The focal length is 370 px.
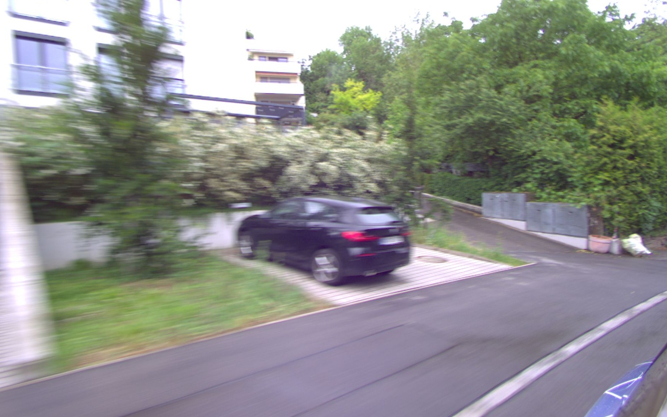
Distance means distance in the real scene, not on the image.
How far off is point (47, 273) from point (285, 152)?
5.80 metres

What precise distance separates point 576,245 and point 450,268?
721 centimetres

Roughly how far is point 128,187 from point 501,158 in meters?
15.5

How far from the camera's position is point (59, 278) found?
636 centimetres

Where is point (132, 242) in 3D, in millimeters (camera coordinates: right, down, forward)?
(-3532, 578, 6380)

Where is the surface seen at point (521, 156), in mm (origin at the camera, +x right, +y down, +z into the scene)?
(7717, -2082, 15633)

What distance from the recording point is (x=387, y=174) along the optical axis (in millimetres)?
12397

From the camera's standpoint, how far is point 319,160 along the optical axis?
1147cm

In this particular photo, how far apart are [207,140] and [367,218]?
6096 millimetres

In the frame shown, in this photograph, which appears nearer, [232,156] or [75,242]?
[75,242]

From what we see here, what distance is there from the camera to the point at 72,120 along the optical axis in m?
6.42

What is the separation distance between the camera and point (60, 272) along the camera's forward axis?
6.94 meters

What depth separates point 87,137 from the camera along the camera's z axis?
6.33 meters

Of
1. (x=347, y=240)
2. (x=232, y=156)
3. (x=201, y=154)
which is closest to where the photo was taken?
(x=347, y=240)

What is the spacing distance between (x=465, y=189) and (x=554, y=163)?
203 inches

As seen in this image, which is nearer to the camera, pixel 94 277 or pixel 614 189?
pixel 94 277

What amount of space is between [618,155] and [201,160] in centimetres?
1255

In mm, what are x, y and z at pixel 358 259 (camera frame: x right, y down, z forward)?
(385, 778, 5878)

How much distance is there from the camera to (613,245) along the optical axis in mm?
11902

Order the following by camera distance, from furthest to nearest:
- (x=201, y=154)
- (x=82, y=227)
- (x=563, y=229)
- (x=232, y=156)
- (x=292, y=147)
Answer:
1. (x=563, y=229)
2. (x=292, y=147)
3. (x=232, y=156)
4. (x=201, y=154)
5. (x=82, y=227)

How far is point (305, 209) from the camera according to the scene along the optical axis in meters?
6.97

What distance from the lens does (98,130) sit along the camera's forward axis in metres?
6.02

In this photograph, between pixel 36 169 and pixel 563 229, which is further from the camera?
pixel 563 229
